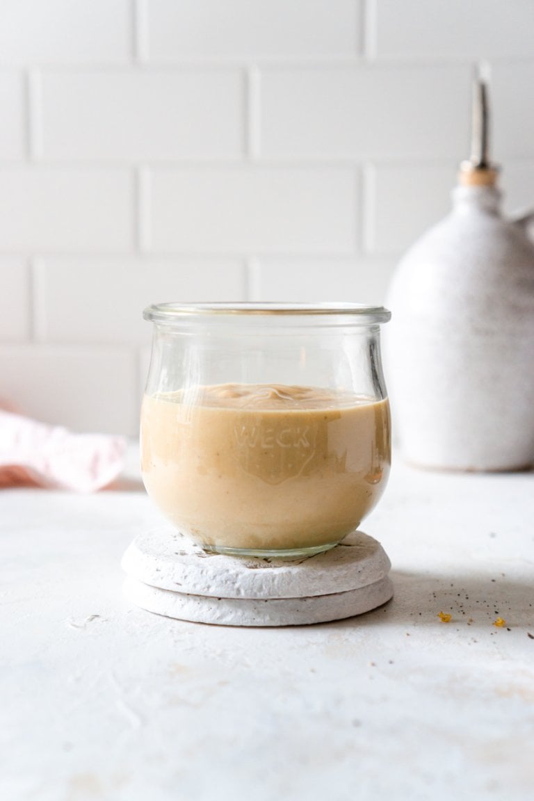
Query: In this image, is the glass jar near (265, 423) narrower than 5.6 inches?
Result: yep
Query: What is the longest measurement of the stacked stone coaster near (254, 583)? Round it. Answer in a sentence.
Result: That's around 3 inches.
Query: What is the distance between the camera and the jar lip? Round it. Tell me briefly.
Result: Somewhere near 16 inches.
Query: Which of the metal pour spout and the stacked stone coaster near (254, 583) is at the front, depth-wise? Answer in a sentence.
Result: The stacked stone coaster is nearer.
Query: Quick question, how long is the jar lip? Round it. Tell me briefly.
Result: Roughly 3 inches at its longest.
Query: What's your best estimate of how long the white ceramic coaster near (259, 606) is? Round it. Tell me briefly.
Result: close to 3 inches
